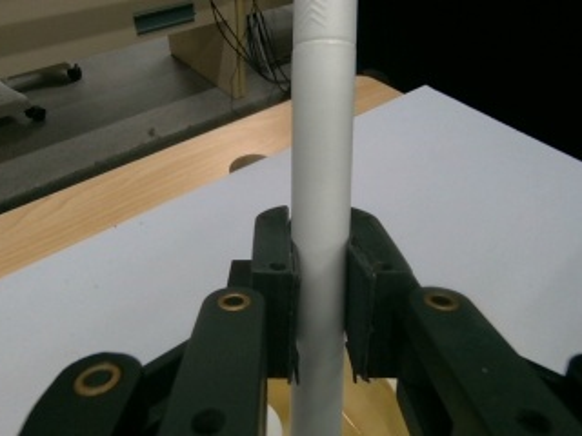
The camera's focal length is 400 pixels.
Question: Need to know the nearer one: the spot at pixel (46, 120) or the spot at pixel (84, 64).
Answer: The spot at pixel (46, 120) is closest.

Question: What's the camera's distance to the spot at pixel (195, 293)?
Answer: The camera is 0.27 meters from the spot at pixel (195, 293).

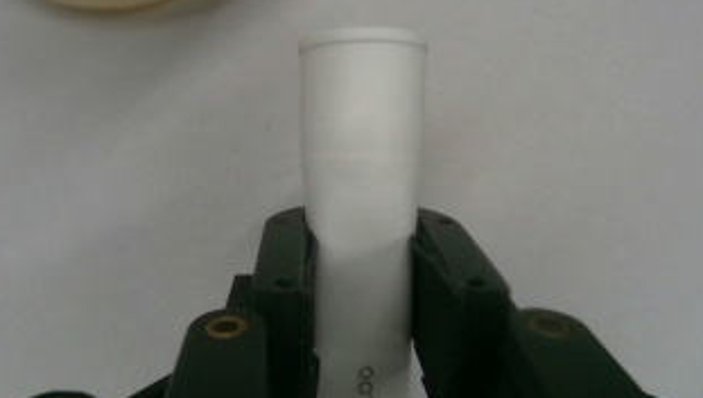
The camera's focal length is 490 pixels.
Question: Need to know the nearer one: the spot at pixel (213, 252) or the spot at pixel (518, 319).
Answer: The spot at pixel (518, 319) is closest.

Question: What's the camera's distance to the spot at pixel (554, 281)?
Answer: The camera is 0.15 meters from the spot at pixel (554, 281).

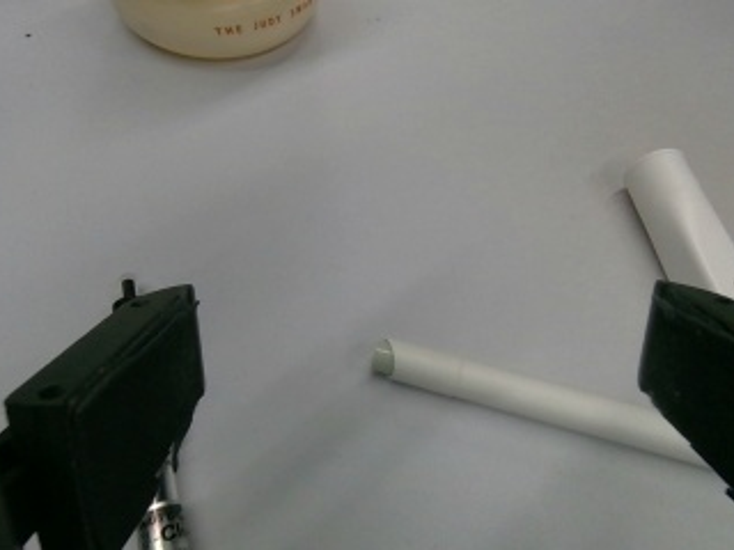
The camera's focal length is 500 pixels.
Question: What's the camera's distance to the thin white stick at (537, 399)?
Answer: The camera is 0.16 meters from the thin white stick at (537, 399).

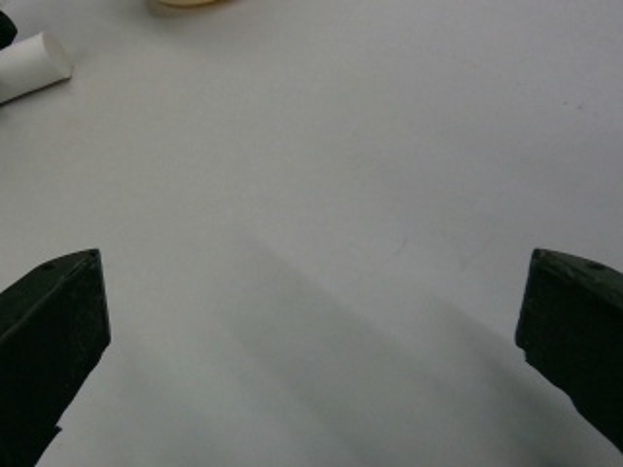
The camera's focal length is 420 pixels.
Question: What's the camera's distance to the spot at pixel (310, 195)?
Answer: The camera is 0.16 meters from the spot at pixel (310, 195).

